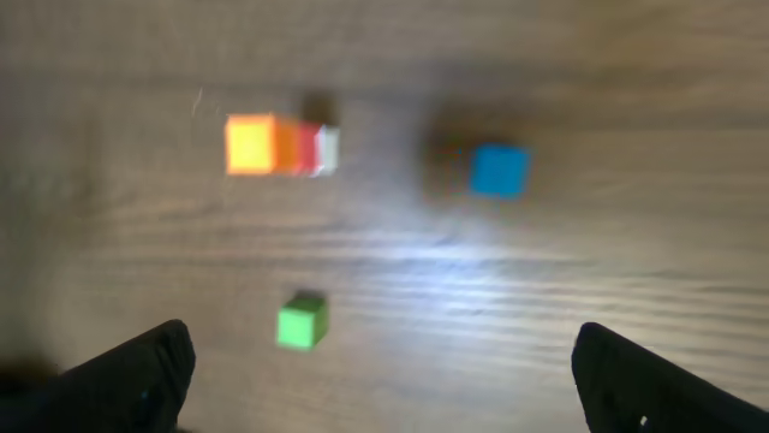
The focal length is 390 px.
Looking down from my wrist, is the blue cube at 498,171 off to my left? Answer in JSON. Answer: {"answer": false}
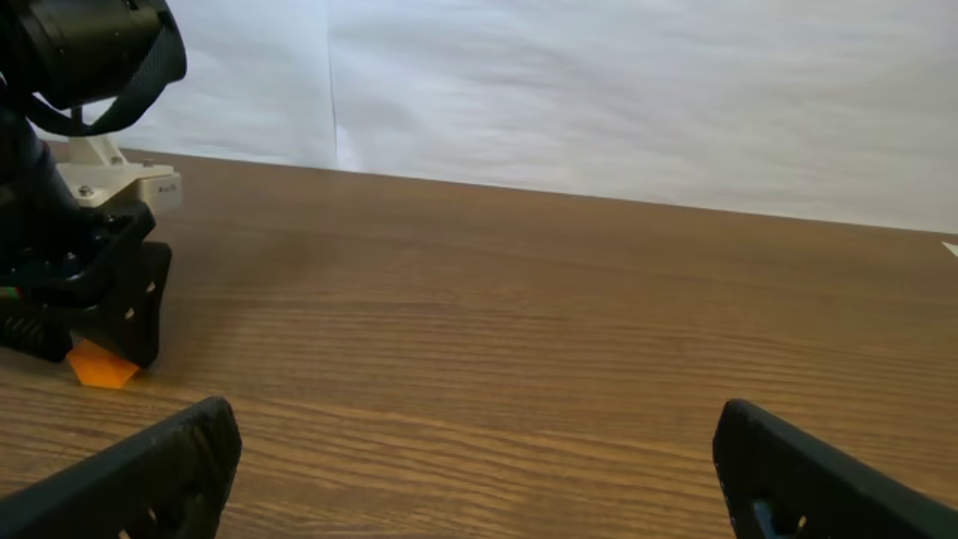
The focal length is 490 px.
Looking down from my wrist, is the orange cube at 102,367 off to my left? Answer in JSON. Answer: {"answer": true}
